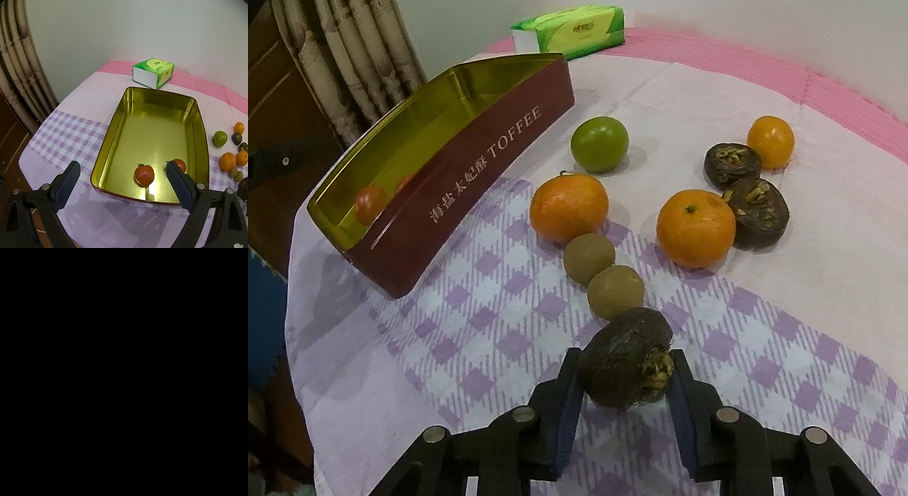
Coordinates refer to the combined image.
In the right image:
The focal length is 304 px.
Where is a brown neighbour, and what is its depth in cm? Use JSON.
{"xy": [615, 291], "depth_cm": 12.7}
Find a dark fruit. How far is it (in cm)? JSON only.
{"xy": [628, 357], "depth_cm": 9.7}
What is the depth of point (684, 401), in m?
0.086
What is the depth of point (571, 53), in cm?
31.1
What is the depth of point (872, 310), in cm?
13.1
